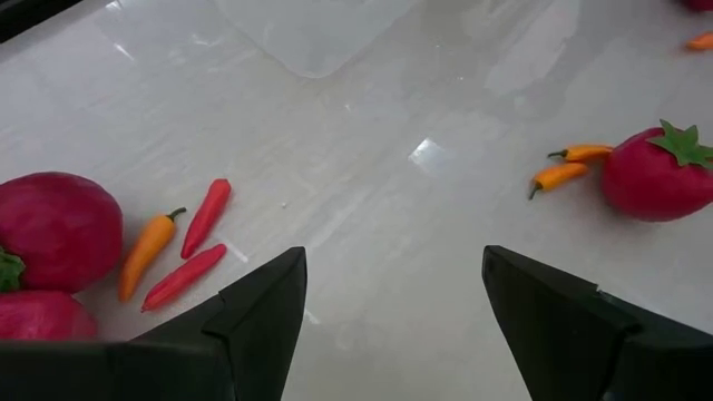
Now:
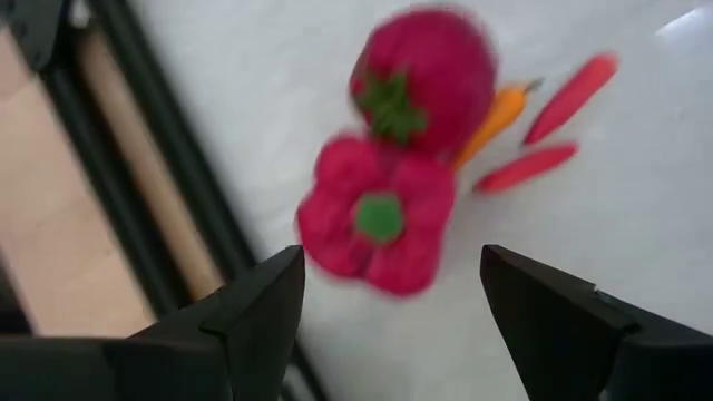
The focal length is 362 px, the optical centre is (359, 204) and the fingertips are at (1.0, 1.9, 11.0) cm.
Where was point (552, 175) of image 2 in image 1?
[214, 272]
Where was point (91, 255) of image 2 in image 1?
out of view
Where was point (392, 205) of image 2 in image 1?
out of view
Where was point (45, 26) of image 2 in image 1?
out of view
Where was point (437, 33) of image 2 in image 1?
[22, 189]
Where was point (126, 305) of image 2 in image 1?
out of view
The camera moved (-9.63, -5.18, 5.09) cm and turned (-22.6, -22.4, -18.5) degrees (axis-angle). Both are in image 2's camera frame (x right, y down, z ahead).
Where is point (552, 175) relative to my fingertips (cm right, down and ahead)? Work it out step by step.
Same point in image 1: (214, 272)
Lens distortion: small
With the camera's turn undone = (214, 272) rotated by (22.6, 22.4, 18.5) degrees = (370, 103)
Disparity in x = 370 - 552 = -182 px
Pixels from centre = 370 - 359 = 11 px
Depth = (focal length · move right - pixels from centre · move ahead) / disparity = (362 · (-9.63) - 11 · 5.09) / (-182) = (-3486.06 - 55.99) / (-182) = -3542.05 / (-182) = 19.5 cm
Right of the camera = (x - centre x) · depth / focal length = (552 - 359) · 19.5 / 362 = 10.4 cm
Down from the camera = (y - centre y) · depth / focal length = (175 - 204) · 19.5 / 362 = -1.6 cm
Offset = (right, down, depth) - fingertips = (10.4, -1.6, 19.5) - (1.0, 1.9, 11.0) = (9.4, -3.5, 8.5) cm
Between the fingers? no
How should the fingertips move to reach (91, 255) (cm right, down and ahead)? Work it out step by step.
Same point in image 1: out of view, so can't triangulate
Depth ≈ 23.5 cm
Right of the camera ≈ -17.6 cm
Down from the camera ≈ 3.3 cm
Offset = (right, down, depth) - fingertips = (-17.6, 3.3, 23.5) - (1.0, 1.9, 11.0) = (-18.6, 1.4, 12.5) cm
Between the fingers? no
